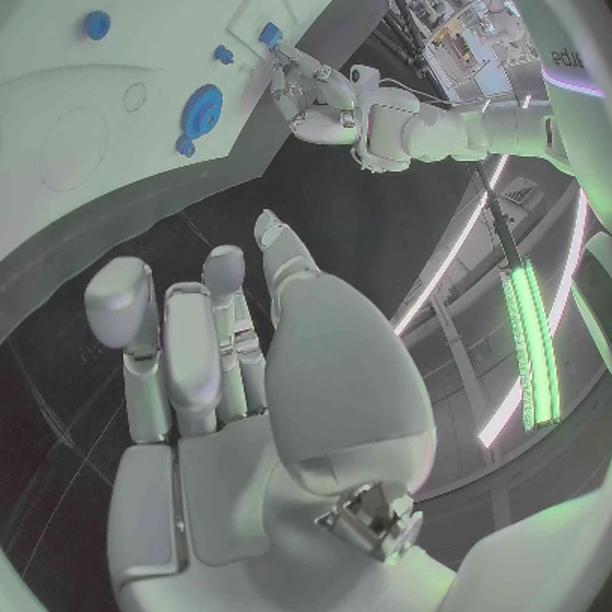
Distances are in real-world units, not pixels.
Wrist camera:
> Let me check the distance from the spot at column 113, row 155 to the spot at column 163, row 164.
Roughly 3.5 inches
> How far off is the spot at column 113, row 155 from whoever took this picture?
Roughly 4.4 inches
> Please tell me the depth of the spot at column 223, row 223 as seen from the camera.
Roughly 37.0 inches
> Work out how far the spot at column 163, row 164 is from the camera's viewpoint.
Roughly 7.6 inches
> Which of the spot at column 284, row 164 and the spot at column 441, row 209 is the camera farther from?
The spot at column 441, row 209
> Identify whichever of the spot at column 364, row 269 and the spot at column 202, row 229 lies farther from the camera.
The spot at column 364, row 269
